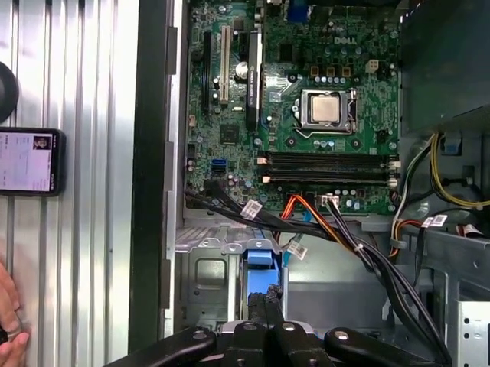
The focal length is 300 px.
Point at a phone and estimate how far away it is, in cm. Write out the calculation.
Position in the image: (31, 151)
Opposite edges: (32, 128), (32, 196)
Apparent span = 196 - 128 = 68 px
Actual span ≈ 8.0 cm
Depth = focal length * actual span / apparent span = 300 * 8.0 / 68 = 35.3 cm
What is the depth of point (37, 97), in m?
0.362
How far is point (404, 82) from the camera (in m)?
0.353
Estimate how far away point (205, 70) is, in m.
0.344
